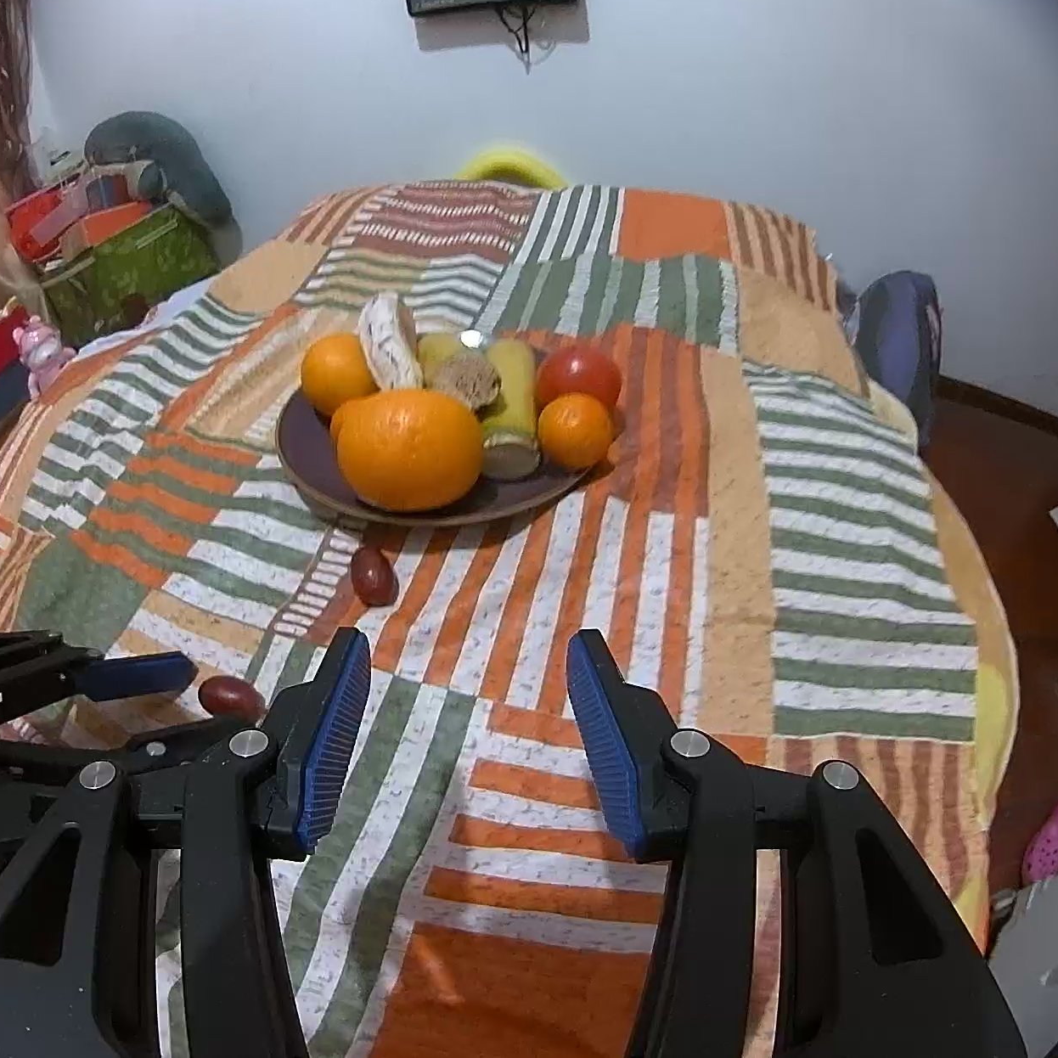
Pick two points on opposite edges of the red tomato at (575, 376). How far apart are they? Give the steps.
Physical size ≈ 4.6 cm
Edges: (537, 375), (621, 378)
Size in pixels = √((621 - 537)² + (378 - 375)²) = 84 px
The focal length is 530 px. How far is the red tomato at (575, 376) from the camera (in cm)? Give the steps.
Depth = focal length × physical size / size in pixels = 530 × 4.6 / 84 = 29.0 cm
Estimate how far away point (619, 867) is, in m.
0.146
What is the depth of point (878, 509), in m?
0.229
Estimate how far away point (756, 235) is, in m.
0.420
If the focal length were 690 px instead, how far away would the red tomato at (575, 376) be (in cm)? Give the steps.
Depth = focal length × physical size / size in pixels = 690 × 4.6 / 84 = 37.8 cm
